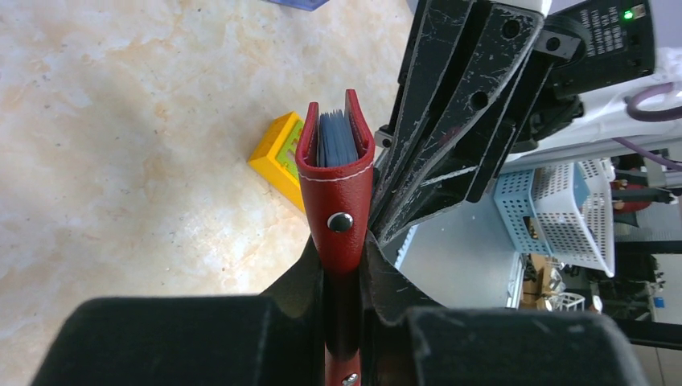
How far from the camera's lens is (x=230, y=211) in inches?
12.60

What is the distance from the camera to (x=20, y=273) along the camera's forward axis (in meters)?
0.210

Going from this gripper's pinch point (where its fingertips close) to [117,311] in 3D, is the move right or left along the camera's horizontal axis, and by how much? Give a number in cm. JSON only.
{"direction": "left", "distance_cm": 2.3}

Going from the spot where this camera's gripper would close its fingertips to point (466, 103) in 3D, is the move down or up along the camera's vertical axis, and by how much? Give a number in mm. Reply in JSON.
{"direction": "up", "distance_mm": 60}

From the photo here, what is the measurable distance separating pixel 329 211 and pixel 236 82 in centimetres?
29.2

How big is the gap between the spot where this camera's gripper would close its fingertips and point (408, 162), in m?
0.044

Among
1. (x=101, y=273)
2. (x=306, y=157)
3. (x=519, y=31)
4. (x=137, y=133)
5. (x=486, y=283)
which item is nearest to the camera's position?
(x=306, y=157)

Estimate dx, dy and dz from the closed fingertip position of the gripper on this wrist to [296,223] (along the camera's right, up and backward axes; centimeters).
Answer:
(-5.4, -1.3, -22.8)

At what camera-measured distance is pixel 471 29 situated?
16.5 centimetres

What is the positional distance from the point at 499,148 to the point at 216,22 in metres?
0.291

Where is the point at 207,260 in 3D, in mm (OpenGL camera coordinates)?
(-120, -59, -299)

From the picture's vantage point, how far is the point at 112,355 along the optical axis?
0.031 m

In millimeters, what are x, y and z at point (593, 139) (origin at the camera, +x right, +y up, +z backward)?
(297, 65, -414)

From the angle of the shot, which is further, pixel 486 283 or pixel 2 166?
pixel 486 283

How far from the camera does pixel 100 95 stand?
253 mm

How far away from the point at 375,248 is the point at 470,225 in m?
0.642

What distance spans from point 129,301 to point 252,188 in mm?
315

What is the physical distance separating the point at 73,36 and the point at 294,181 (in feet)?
0.658

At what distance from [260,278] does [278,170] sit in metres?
0.106

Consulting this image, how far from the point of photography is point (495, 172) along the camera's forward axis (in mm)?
195

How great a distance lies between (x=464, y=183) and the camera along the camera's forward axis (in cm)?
19.6

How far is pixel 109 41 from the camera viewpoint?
0.859 ft

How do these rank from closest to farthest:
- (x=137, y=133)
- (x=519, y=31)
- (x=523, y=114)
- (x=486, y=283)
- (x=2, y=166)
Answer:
(x=519, y=31), (x=523, y=114), (x=2, y=166), (x=137, y=133), (x=486, y=283)

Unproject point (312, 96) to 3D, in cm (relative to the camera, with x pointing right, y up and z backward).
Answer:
(-4.1, 11.7, -42.0)

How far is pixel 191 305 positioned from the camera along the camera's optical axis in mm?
34

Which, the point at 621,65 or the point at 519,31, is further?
the point at 621,65
